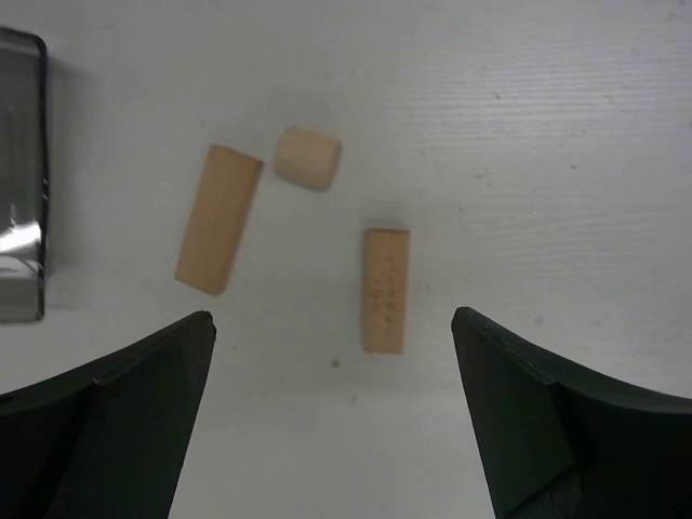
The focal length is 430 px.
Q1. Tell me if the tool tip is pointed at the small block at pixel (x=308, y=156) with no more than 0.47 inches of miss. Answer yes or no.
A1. no

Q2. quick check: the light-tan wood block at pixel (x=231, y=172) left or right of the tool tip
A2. left

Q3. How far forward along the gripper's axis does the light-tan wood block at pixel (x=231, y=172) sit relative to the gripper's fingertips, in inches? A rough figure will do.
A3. 5

